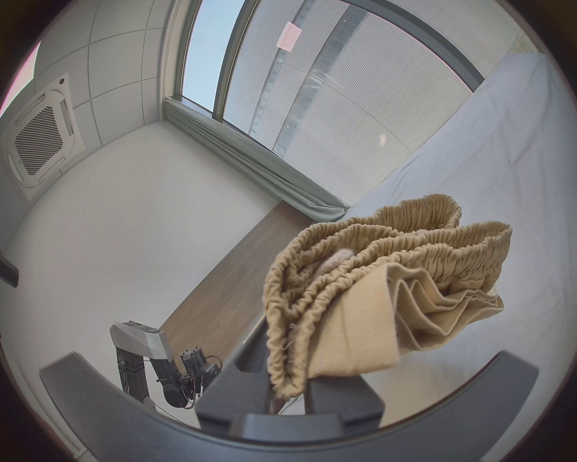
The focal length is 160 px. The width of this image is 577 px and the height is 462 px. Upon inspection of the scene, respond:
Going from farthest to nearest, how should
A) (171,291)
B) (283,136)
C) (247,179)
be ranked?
(247,179) > (283,136) > (171,291)

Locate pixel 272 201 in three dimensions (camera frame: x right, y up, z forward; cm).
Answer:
(-13.9, 28.7, 144.2)

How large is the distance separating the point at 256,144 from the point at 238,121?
40.8cm

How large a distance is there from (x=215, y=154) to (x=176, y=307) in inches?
58.03

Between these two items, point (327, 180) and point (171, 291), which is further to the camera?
point (327, 180)

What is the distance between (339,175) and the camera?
117.4 centimetres

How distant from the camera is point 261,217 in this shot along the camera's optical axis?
1.31 meters

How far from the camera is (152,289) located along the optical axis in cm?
72.8

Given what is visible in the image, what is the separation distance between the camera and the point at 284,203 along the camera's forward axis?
55.84 inches

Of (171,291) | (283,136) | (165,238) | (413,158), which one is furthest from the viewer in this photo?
(283,136)

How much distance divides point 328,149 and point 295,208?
596 millimetres

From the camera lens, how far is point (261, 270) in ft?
3.40

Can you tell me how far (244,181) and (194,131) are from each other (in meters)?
0.87

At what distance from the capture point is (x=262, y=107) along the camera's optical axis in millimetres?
1120

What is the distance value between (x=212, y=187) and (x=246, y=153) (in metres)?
0.42

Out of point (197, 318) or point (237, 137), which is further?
point (237, 137)

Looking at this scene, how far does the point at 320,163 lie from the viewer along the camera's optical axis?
119.1 centimetres

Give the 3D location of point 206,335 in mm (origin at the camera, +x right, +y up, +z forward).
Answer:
(-450, -578, 709)

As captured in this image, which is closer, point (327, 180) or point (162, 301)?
point (162, 301)

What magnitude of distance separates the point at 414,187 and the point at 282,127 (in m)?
1.10

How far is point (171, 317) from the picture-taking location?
0.69m

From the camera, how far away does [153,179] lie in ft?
3.54

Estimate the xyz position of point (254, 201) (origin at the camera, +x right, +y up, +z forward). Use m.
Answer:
(-0.293, 0.275, 1.373)
